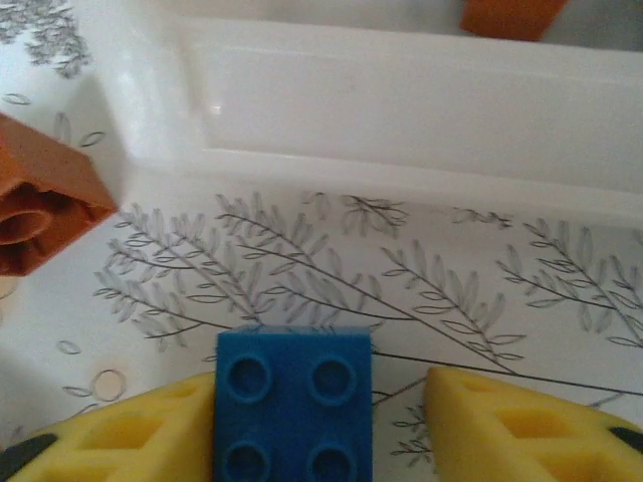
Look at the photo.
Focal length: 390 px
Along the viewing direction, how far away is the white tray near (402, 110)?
6 cm

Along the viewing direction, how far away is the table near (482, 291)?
10 cm

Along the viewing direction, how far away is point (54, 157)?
9 cm

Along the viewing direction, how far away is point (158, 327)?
10 cm

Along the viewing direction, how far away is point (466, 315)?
10 cm

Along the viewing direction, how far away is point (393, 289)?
10 cm

